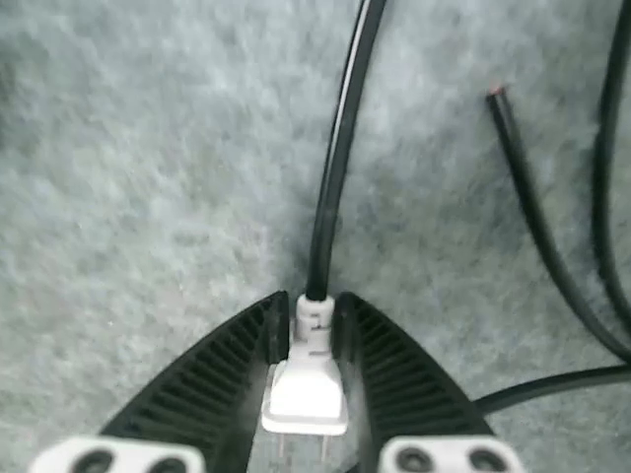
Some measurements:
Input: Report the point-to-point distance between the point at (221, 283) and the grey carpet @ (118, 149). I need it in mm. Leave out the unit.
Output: 45
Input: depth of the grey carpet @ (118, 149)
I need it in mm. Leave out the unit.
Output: 115
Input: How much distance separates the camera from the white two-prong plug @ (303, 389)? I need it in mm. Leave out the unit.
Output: 123
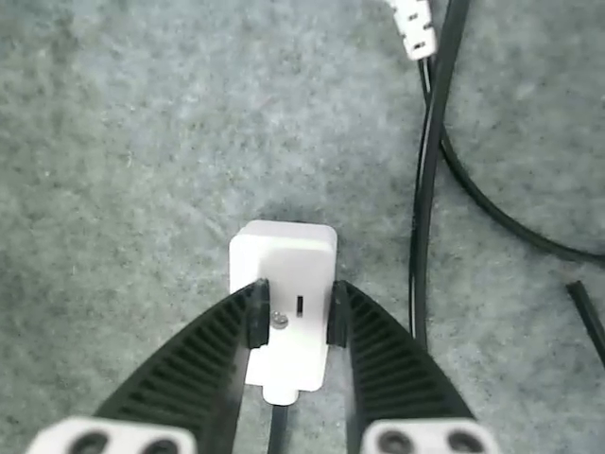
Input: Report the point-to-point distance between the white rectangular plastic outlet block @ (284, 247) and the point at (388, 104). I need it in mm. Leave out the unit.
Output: 55
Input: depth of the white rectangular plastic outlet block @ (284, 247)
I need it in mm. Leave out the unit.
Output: 122
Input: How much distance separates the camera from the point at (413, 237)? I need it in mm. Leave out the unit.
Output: 140
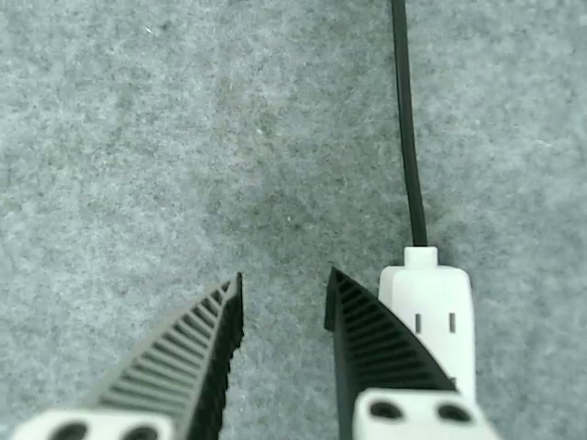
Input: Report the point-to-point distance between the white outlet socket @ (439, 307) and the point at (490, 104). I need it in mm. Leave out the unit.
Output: 82
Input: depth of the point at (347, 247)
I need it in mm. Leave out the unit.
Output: 167
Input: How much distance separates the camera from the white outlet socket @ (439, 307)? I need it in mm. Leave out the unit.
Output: 141
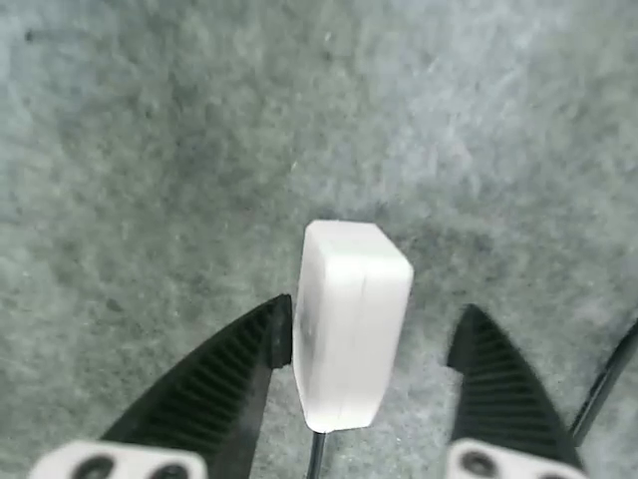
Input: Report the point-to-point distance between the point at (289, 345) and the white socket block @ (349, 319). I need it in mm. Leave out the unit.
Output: 22
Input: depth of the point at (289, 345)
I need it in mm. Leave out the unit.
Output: 123
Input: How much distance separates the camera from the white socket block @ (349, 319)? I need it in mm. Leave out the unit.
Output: 110
